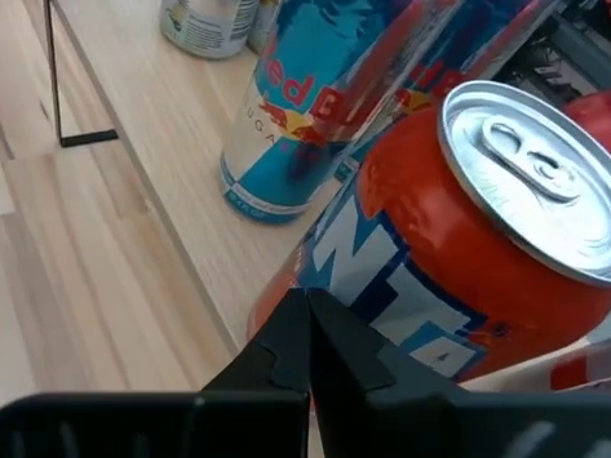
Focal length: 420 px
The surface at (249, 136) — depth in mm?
Estimated at 178 mm.
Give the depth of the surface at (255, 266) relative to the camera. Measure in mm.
Its depth is about 195 mm.
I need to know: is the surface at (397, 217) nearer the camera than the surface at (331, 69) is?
Yes
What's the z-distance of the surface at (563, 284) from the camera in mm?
Approximately 84 mm.
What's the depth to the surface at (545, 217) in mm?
The surface at (545, 217) sits about 86 mm away.
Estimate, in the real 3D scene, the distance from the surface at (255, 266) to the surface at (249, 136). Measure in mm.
Estimated: 60 mm.
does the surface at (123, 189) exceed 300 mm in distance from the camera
Yes
